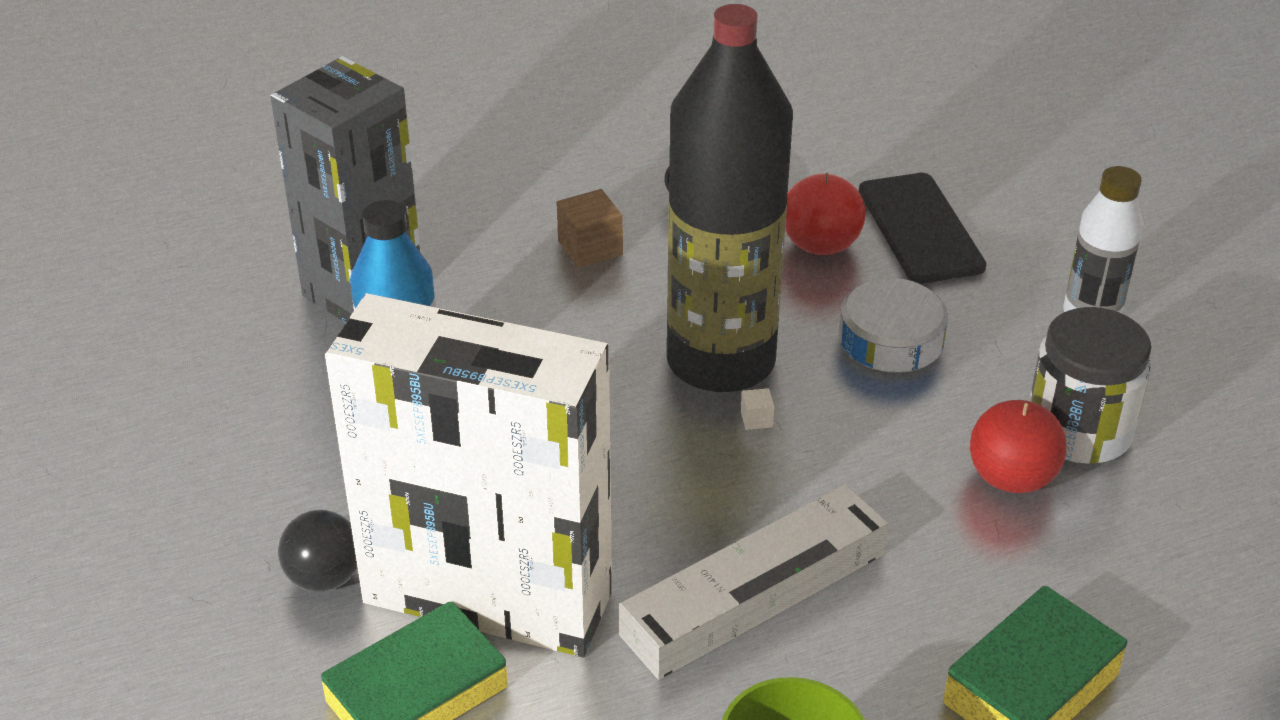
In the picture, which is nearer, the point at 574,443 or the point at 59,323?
the point at 574,443

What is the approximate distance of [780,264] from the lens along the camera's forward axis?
1.347 m

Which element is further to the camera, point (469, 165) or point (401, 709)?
point (469, 165)

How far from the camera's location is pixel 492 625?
1.205 metres

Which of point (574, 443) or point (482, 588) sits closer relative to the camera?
point (574, 443)

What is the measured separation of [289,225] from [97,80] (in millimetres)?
320

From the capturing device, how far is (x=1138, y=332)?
1.305 m

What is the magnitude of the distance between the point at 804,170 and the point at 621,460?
0.409m

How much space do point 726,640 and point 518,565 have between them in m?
0.157

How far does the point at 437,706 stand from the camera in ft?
3.733

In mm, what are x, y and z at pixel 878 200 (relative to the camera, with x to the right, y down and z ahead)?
(210, -141, 1572)

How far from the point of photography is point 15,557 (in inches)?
49.79

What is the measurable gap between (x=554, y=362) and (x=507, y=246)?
1.559ft

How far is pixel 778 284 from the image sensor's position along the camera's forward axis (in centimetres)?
135.8

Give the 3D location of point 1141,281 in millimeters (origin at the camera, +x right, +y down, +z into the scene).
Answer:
(422, -66, 1501)

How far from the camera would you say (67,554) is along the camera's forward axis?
1267 mm

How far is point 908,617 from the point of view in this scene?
1.225 metres
